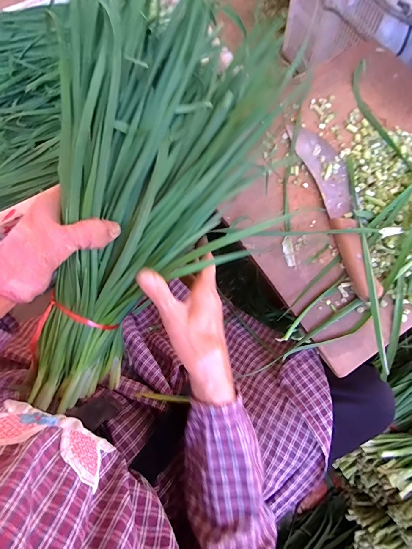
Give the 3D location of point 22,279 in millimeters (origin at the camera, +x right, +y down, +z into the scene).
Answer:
(-164, 4, 257)

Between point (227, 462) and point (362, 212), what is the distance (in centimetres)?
36.7

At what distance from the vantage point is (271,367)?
0.436 meters

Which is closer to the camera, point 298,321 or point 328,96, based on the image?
point 298,321

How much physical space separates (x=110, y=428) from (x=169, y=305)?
0.560ft

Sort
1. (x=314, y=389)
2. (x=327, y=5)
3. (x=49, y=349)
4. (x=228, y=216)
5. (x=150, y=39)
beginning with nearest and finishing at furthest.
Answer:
(x=150, y=39) → (x=49, y=349) → (x=314, y=389) → (x=228, y=216) → (x=327, y=5)

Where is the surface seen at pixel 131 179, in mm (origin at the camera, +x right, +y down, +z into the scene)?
(-73, -94, 283)

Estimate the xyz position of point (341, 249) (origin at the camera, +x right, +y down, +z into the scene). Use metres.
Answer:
(0.190, -0.035, 0.402)

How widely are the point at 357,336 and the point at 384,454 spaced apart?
276 mm

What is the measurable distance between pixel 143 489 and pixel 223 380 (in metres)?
0.115

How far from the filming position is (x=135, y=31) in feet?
0.794

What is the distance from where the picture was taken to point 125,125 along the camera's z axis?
0.861 feet

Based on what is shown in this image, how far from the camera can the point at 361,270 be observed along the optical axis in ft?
1.236

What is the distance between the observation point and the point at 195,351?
0.854 feet

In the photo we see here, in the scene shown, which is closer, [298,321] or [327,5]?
[298,321]

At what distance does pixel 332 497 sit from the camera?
63.7 centimetres

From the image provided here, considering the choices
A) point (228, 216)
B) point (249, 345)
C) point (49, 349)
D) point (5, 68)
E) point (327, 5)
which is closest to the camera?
point (49, 349)

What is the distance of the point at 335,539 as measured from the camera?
0.595m

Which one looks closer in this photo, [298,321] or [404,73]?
[298,321]

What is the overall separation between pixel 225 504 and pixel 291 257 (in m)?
0.295

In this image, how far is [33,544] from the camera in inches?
5.75

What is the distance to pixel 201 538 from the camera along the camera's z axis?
0.257 metres

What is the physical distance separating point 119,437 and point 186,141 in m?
0.324
